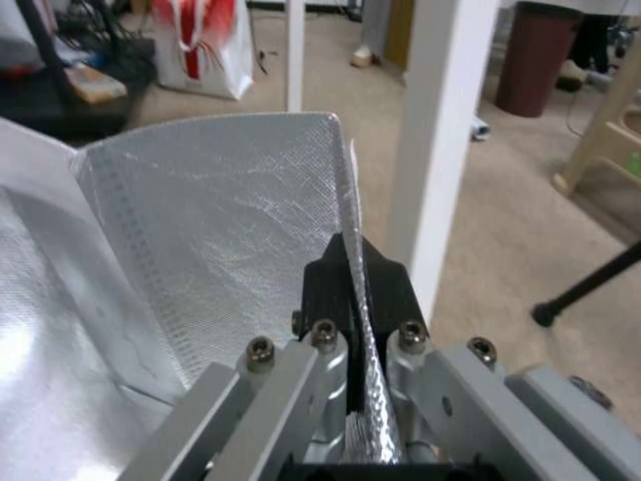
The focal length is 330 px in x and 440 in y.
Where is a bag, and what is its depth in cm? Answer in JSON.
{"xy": [203, 41], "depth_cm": 102.1}
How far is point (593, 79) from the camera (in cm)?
168.8
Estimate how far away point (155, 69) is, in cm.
110.2
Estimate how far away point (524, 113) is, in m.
1.26
